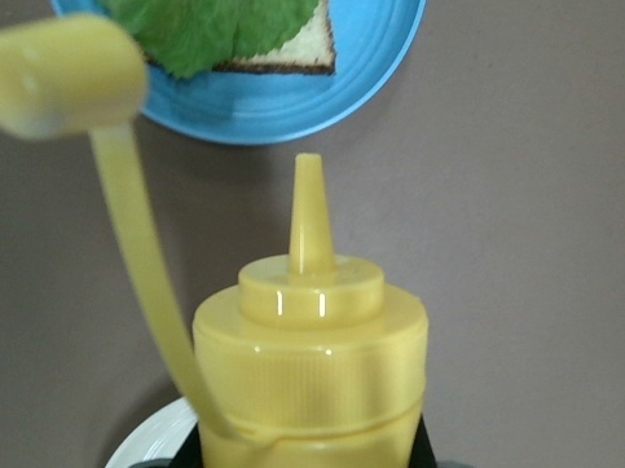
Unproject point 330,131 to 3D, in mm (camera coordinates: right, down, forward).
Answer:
(11, -61, 303)

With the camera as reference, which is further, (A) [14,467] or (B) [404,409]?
(A) [14,467]

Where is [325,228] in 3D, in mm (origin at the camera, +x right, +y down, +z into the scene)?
(3, -1, 111)

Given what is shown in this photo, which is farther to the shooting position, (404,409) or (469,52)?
(469,52)

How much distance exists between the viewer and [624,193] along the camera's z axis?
319 mm

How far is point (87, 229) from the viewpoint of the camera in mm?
299

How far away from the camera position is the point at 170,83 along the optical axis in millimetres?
287

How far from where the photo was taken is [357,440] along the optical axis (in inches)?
3.84

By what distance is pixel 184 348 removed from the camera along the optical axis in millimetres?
95

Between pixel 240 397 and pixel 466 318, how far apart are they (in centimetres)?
25.2

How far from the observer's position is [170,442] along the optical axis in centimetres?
30.5

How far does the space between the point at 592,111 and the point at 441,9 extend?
0.117 m

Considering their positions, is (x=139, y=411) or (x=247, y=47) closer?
(x=247, y=47)

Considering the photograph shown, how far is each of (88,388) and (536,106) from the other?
0.327 meters

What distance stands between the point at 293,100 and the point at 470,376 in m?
0.210

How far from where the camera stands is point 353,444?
9.7cm

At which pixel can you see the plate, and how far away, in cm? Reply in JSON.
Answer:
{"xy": [378, 45], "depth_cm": 28.5}

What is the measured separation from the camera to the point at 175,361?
3.75 inches
